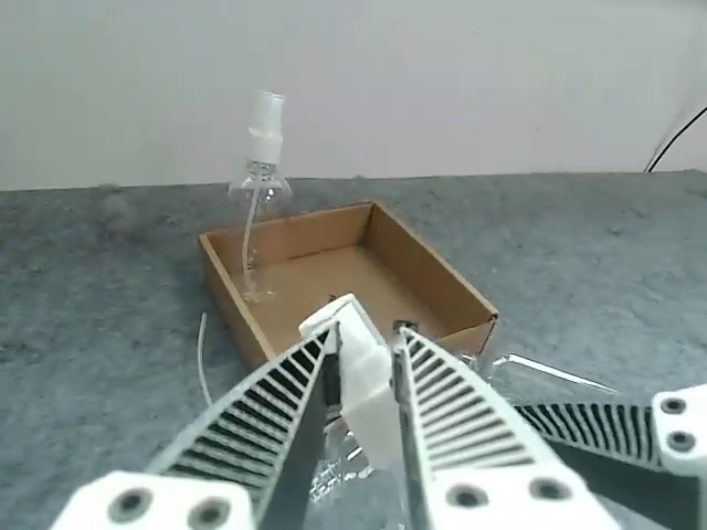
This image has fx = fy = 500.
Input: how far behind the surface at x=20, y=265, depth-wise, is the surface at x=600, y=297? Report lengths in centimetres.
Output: 6.7 cm
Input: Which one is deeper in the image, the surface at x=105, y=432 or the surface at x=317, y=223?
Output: the surface at x=317, y=223
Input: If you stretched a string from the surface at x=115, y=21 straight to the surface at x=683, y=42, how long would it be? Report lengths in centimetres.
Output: 64.8 cm
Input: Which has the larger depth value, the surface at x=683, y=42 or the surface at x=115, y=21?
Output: the surface at x=683, y=42
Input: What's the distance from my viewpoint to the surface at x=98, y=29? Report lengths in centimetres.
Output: 44.1 cm
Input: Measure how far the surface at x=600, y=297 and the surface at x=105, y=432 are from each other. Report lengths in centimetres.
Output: 42.4 cm
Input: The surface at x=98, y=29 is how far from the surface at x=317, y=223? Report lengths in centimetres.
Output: 25.8 cm
